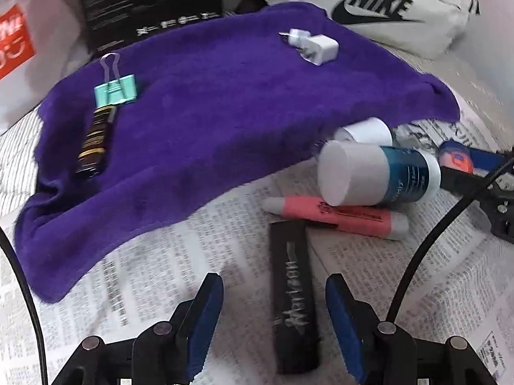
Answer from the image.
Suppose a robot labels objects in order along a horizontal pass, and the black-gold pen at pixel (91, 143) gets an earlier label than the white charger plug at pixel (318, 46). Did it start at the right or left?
left
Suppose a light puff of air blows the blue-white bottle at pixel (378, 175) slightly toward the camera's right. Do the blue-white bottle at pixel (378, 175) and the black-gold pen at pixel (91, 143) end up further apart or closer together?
further apart
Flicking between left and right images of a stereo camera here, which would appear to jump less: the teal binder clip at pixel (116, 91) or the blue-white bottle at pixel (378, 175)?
the teal binder clip
